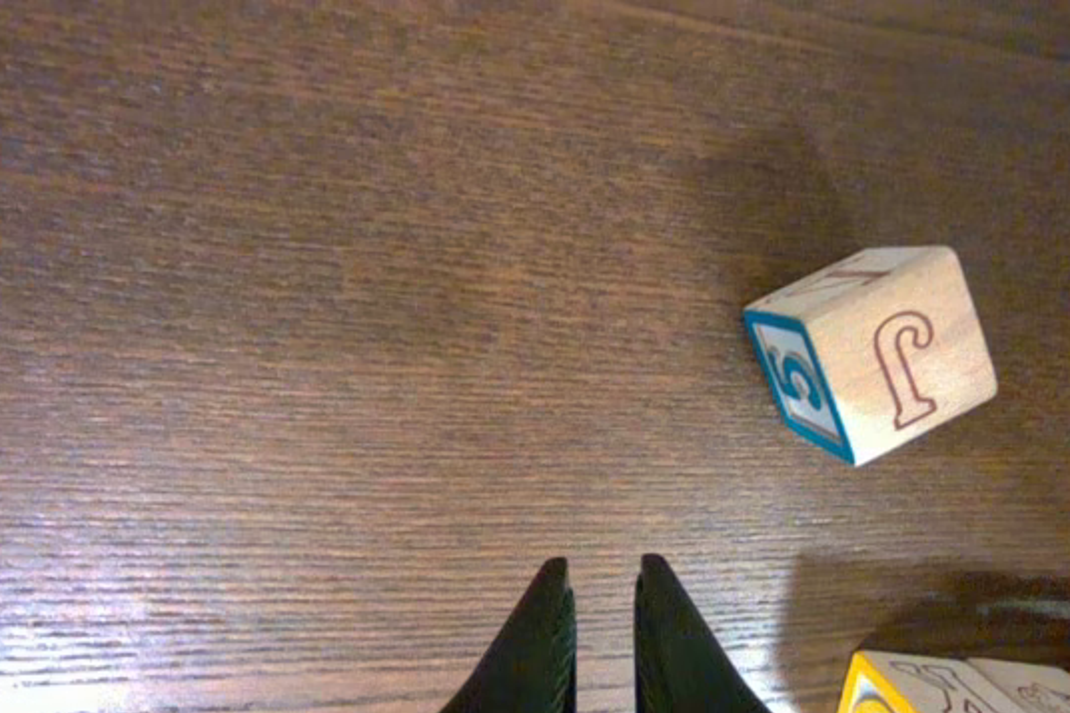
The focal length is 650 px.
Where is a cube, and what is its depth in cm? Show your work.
Location: (869, 340)
Edges: (777, 396), (973, 306)
Size in the image = √((973 - 777)² + (396 - 306)²) = 216 px
True size ≈ 4.0 cm
Distance from the camera = focal length × true size / size in the image = 650 × 4.0 / 216 = 12.0 cm
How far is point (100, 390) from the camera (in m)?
0.12
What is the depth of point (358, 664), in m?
0.14
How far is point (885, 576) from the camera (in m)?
0.15
